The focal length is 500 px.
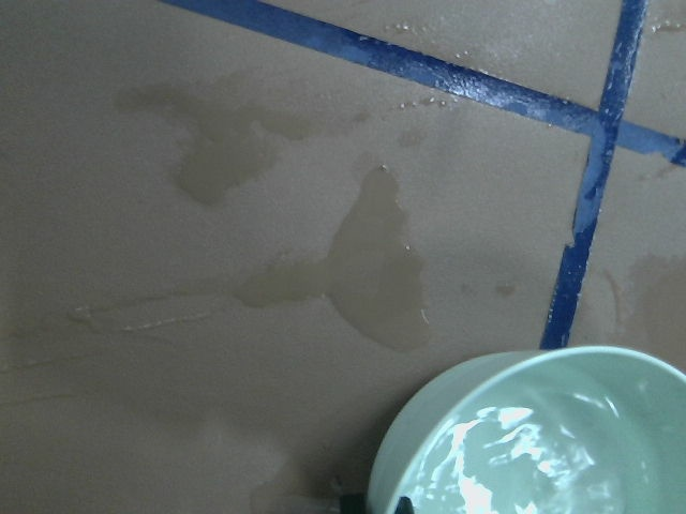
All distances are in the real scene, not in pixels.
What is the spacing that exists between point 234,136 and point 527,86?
108 mm

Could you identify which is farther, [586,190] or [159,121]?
[586,190]

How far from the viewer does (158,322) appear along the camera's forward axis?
16.7cm

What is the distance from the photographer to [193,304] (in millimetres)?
169

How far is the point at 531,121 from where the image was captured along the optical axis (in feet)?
0.601

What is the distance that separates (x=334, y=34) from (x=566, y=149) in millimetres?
94

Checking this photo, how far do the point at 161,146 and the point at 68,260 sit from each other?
48 mm

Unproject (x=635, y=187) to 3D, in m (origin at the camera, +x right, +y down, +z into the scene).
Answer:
(0.111, -0.027, 0.190)

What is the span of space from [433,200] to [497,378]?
0.213ft

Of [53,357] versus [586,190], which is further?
[586,190]

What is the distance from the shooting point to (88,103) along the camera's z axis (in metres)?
0.162

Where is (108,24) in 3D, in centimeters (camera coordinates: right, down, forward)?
(-7.7, -7.7, 16.3)

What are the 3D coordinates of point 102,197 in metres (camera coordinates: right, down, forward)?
(-0.079, -0.021, 0.164)

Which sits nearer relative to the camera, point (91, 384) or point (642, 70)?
point (91, 384)

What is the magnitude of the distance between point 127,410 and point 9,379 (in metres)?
0.038

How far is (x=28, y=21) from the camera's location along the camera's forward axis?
15.9 cm

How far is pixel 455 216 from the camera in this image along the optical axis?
0.592 feet

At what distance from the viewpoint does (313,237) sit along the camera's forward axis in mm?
174

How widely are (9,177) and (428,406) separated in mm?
155

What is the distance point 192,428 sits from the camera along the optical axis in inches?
6.68

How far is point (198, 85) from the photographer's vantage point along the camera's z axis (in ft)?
0.548
